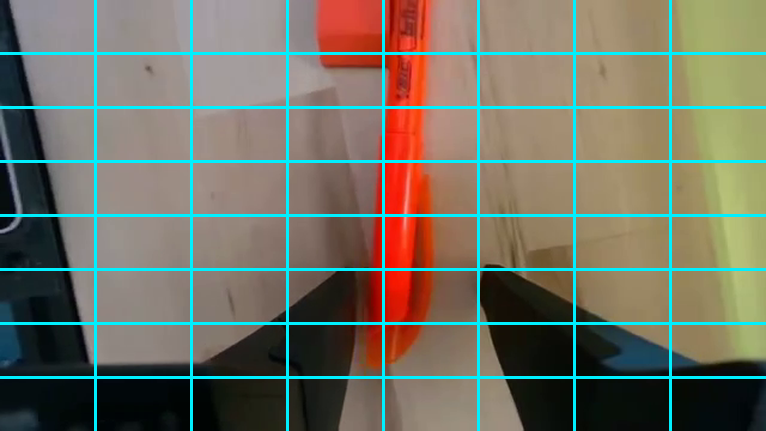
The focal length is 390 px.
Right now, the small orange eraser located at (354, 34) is 3 inches from the gripper tips.
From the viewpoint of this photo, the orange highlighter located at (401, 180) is 3 inches away.
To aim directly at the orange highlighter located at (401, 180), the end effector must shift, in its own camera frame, up.
